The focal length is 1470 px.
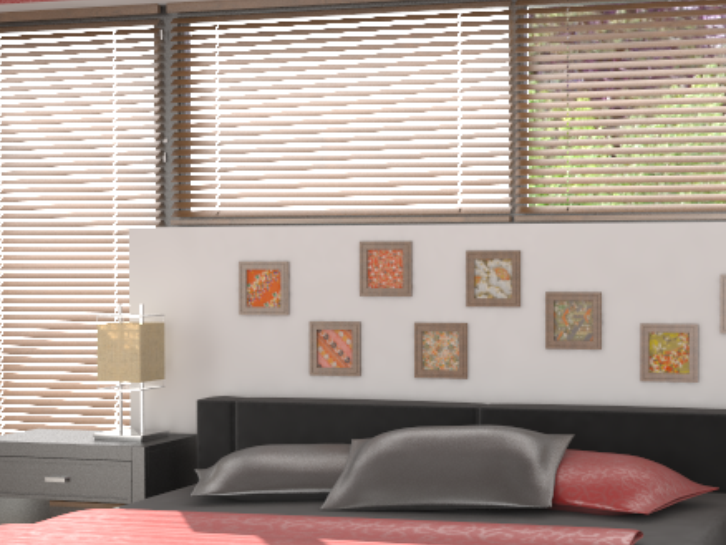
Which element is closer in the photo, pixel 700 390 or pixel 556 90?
pixel 700 390

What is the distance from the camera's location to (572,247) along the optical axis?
509 centimetres

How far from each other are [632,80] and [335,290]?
133cm

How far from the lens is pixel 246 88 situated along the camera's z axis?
5.88 metres

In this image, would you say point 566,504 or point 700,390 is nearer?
point 566,504

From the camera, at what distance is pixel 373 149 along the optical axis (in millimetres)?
5660

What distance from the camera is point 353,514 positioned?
441 centimetres

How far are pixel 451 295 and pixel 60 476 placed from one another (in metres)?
1.53

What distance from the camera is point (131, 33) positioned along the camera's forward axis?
6051mm

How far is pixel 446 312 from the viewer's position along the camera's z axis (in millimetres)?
5266

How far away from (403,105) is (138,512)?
6.83 ft

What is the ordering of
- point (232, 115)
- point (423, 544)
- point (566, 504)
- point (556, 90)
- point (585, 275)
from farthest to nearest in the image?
point (232, 115), point (556, 90), point (585, 275), point (566, 504), point (423, 544)

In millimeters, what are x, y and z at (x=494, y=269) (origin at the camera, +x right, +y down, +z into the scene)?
(468, -12, 5198)

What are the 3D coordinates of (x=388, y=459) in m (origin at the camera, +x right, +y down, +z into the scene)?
(0.08, 0.57, 4.51)

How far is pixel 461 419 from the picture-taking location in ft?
16.6

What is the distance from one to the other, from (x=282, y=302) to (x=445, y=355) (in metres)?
0.66

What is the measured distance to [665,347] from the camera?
4.96m

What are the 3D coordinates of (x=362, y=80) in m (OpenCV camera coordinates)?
(0.00, -0.75, 5.75)

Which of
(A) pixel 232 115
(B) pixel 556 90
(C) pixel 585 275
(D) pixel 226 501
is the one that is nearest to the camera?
(D) pixel 226 501

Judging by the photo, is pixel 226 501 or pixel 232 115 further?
pixel 232 115

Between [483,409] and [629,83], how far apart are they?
131 centimetres

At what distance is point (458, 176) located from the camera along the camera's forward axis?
5528mm

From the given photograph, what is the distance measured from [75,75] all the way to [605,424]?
8.92ft
